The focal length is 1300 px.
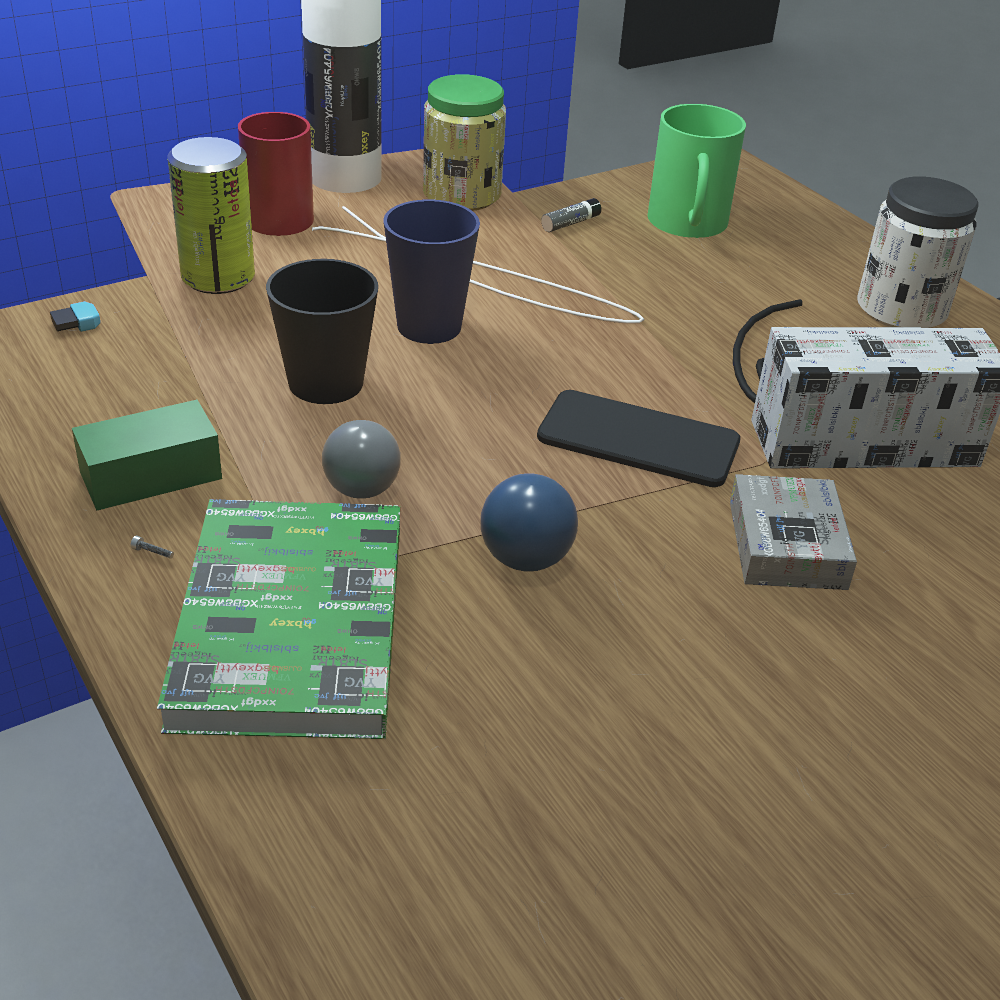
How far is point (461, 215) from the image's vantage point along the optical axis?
1.102 meters

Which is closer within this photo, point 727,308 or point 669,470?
point 669,470

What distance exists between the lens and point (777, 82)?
3962 mm

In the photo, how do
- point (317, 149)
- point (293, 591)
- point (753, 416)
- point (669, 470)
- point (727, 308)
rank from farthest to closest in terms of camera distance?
point (317, 149)
point (727, 308)
point (753, 416)
point (669, 470)
point (293, 591)

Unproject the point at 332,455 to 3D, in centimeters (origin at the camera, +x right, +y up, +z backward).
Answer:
(-11.8, 3.1, -91.8)

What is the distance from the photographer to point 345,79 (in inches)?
49.56

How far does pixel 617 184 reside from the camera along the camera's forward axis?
1385 mm

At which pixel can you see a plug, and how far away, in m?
[76,317], 1.101 m

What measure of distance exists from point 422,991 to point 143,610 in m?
0.327

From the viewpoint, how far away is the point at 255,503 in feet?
2.965

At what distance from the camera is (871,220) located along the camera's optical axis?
128.46 inches

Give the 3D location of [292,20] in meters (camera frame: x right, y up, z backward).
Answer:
(-0.236, 0.545, -1.479)

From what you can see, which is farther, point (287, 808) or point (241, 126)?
point (241, 126)

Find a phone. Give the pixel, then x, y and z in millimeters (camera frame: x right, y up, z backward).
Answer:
(640, 437), at (109, 49, -1013)

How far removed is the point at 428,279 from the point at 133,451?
29.2 centimetres

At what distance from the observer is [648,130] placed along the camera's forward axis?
3.626 metres

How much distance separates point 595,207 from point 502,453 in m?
0.410

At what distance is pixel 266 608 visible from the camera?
0.824 metres

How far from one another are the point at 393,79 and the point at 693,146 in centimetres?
50.3
